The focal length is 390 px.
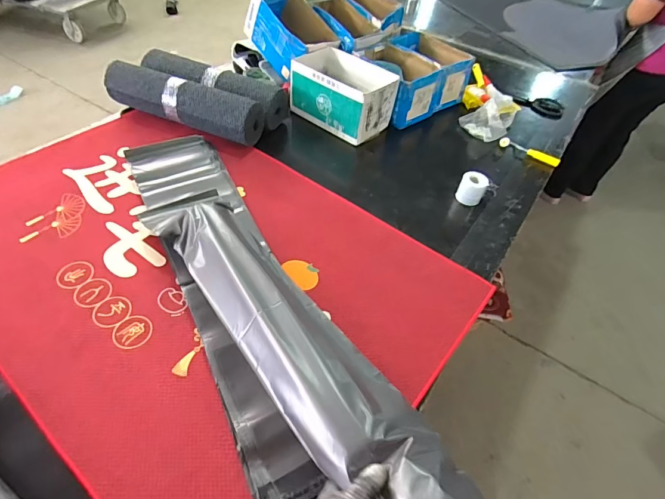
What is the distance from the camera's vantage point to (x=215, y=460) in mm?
583

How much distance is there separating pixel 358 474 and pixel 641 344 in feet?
6.214

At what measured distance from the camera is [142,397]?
25.06 inches

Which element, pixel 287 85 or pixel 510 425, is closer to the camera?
pixel 287 85

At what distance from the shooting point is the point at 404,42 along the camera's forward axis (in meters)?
1.347

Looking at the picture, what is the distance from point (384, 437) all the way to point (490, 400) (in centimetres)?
124.7

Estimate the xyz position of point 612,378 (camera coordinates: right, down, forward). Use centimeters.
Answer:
(124.2, 57.6, 176.7)

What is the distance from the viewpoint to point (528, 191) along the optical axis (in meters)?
1.088

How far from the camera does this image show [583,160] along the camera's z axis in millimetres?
2114

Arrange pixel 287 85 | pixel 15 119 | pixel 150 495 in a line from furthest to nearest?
pixel 15 119 → pixel 287 85 → pixel 150 495

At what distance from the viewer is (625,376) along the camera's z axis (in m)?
1.747

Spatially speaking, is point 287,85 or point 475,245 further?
point 287,85

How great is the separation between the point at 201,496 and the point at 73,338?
37.3 cm

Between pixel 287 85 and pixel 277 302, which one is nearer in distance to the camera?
pixel 277 302

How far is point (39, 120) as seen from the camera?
218.5 cm

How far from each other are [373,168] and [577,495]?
51.23 inches

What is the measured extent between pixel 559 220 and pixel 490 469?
148.4 cm

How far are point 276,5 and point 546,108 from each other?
92.5 centimetres

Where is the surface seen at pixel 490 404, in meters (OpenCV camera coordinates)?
(0.612, 0.605, 1.513)

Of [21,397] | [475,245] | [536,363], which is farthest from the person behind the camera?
[536,363]

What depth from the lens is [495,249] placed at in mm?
927

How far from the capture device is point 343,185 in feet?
3.680

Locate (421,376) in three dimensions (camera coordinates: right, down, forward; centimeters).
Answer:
(16.2, 23.2, 70.4)
